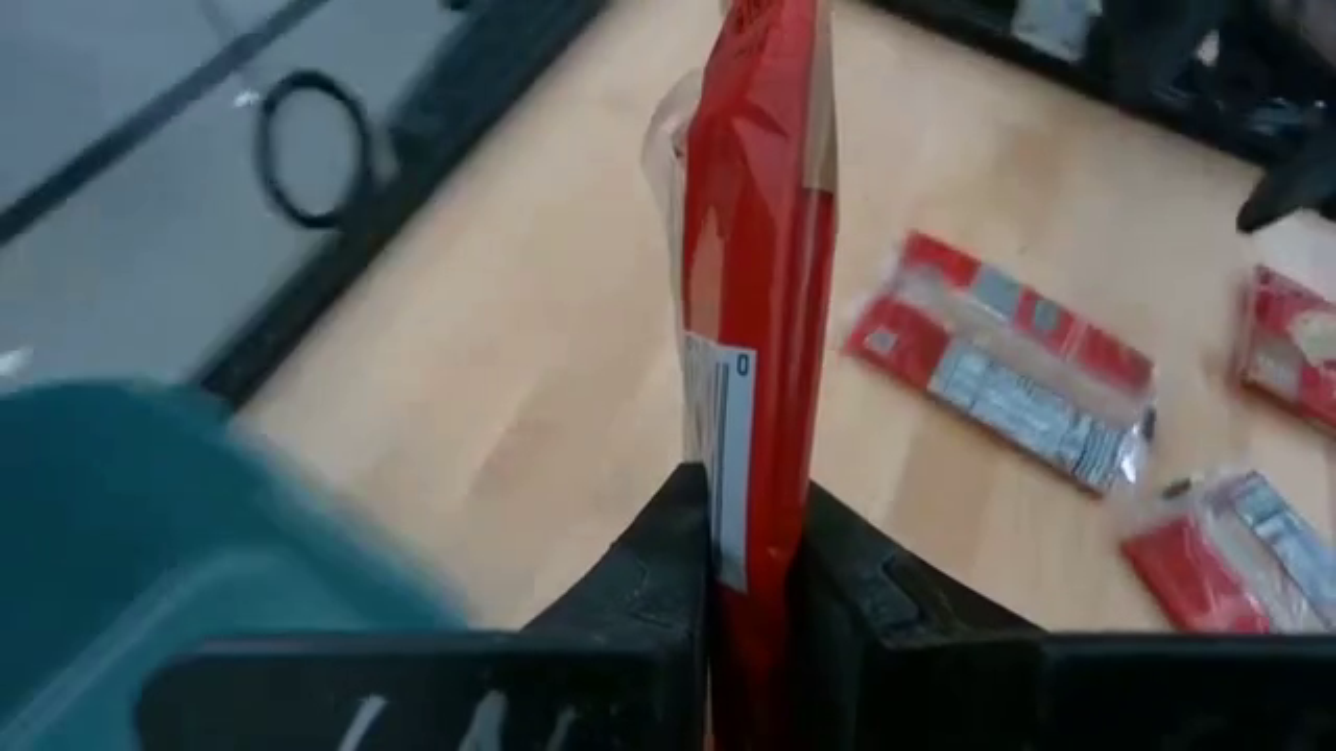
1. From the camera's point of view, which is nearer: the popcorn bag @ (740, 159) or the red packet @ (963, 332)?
the popcorn bag
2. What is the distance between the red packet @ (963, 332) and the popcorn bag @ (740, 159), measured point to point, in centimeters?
33.8 centimeters
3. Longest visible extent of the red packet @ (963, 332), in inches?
6.7 inches
